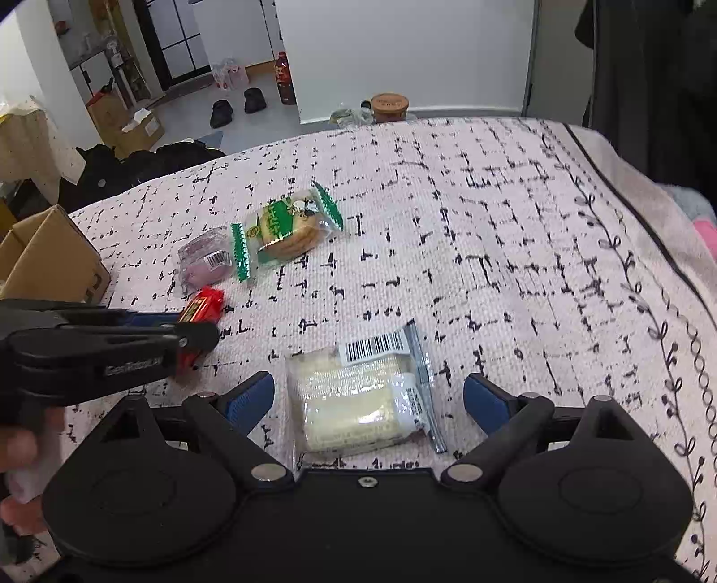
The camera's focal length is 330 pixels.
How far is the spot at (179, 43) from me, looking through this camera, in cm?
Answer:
194.4
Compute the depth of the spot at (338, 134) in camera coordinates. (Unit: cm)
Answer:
32.3
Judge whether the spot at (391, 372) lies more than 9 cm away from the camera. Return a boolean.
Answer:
true
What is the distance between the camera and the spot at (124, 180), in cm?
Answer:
108.3
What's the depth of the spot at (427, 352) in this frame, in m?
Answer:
0.180
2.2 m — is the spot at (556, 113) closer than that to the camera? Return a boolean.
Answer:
true
